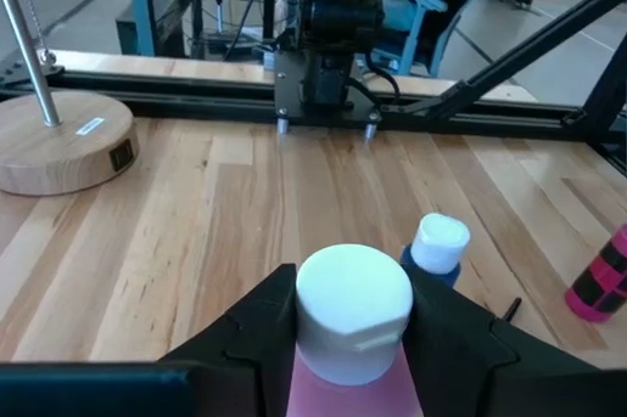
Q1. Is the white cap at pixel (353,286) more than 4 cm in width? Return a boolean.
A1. false

